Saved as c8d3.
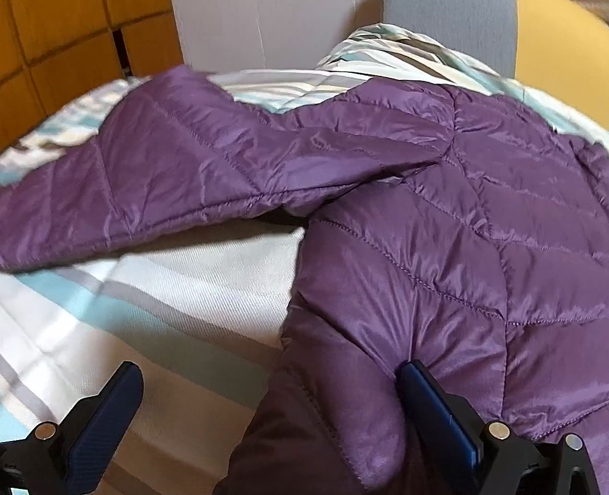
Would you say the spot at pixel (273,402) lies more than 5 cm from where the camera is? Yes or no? Yes
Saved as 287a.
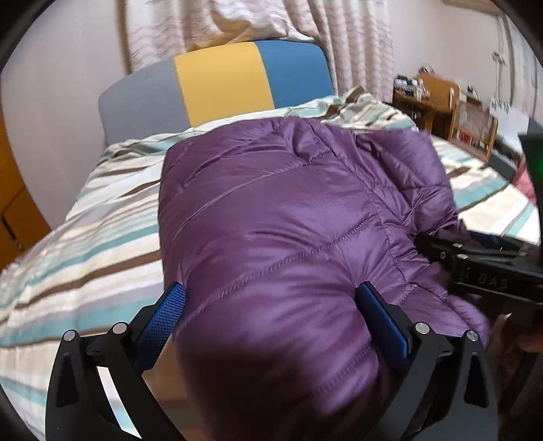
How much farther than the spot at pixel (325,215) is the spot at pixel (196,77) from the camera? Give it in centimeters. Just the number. 54.3
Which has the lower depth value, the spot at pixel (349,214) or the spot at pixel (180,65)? spot at pixel (349,214)
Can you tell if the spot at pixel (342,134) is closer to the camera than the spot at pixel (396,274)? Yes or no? No
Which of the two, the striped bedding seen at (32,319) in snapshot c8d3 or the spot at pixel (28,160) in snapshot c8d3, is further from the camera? spot at pixel (28,160) in snapshot c8d3
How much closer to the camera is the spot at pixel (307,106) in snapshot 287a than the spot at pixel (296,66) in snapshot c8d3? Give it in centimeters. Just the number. 30.9
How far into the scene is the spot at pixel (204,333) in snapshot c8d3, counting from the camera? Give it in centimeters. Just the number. 12.4
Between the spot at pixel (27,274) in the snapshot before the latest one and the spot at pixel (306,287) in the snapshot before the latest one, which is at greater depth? spot at pixel (27,274) in the snapshot before the latest one
